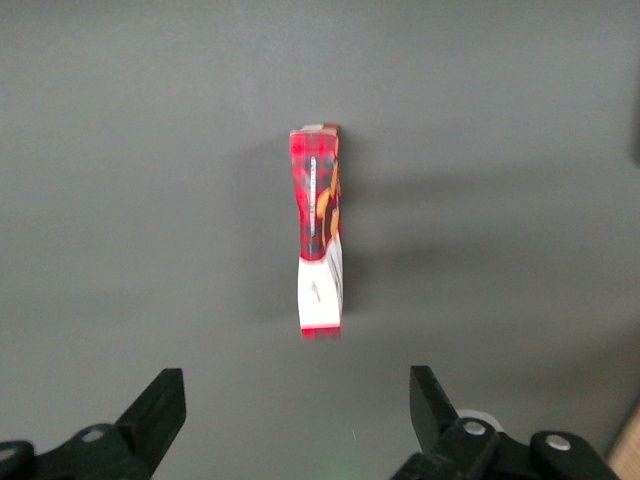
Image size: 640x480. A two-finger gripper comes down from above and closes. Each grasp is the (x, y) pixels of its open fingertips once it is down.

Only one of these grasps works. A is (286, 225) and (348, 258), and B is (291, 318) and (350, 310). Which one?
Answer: A

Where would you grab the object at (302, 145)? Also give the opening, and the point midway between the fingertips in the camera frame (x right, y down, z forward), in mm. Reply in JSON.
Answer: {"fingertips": [[290, 236], [339, 235]], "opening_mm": 47, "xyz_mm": [-7, -9, 377]}

